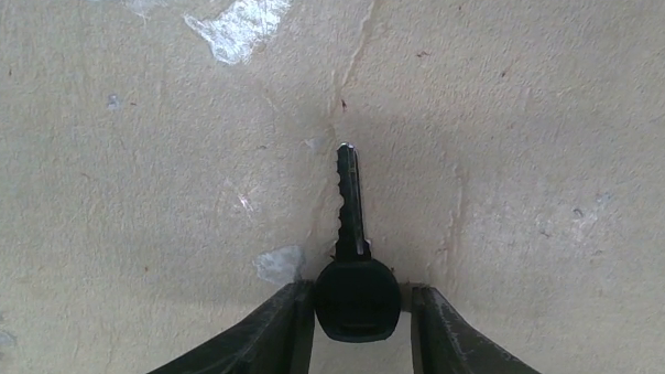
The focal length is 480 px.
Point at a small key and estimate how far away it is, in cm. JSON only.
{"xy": [358, 301], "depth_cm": 14.5}
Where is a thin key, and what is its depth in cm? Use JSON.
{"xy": [351, 246], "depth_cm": 14.3}
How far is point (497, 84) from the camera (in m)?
0.125
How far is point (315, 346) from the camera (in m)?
0.161
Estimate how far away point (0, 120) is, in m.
0.131
